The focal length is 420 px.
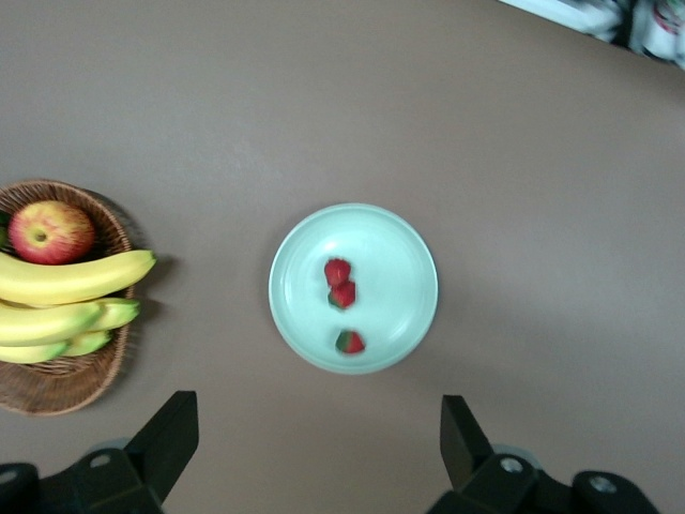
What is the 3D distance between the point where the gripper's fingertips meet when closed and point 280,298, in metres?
0.336

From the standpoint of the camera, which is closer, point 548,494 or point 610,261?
point 548,494

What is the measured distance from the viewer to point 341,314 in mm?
508

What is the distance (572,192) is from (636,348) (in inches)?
8.55

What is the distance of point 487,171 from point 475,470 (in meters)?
0.445

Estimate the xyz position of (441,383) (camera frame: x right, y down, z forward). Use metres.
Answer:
(0.121, 0.155, 0.524)

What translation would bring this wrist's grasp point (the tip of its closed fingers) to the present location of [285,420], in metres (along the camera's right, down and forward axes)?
(-0.067, 0.139, 0.362)

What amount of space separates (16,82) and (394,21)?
449 millimetres

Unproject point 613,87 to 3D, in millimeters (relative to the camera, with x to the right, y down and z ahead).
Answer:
(321, -209, 493)

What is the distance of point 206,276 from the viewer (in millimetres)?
509

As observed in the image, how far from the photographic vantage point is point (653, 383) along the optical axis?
527 mm

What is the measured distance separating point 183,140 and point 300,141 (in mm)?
139

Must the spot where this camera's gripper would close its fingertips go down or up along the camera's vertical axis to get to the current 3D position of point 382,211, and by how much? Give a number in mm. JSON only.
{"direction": "up", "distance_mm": 120}

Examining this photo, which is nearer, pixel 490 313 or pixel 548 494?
pixel 548 494

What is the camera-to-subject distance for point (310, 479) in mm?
533

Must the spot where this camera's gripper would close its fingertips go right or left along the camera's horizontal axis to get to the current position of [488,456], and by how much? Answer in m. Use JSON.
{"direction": "right", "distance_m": 0.049}

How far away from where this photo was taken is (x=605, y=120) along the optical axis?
0.496 meters

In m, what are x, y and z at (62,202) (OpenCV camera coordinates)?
(-0.309, -0.064, 0.448)

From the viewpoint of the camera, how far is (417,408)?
52.6 cm

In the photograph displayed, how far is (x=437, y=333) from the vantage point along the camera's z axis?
51.8 cm

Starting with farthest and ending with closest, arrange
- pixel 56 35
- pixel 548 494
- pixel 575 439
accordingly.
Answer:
pixel 575 439 > pixel 56 35 > pixel 548 494

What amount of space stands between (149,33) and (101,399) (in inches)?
17.78

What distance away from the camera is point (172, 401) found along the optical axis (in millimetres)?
140

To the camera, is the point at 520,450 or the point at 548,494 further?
the point at 520,450

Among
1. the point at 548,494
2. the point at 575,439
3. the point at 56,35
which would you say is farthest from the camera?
the point at 575,439

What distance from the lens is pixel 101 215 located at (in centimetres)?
47.2

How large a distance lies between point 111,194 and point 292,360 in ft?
0.979
